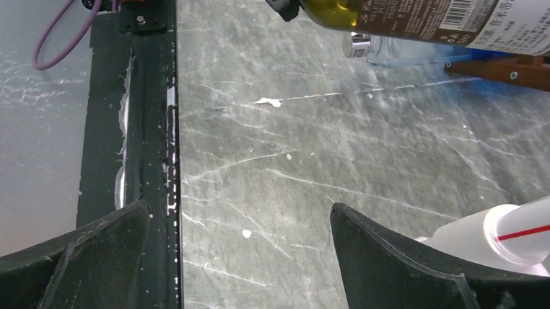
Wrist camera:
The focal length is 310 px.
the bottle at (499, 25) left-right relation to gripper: right
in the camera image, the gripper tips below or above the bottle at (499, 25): below
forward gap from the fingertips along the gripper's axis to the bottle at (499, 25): 116 mm
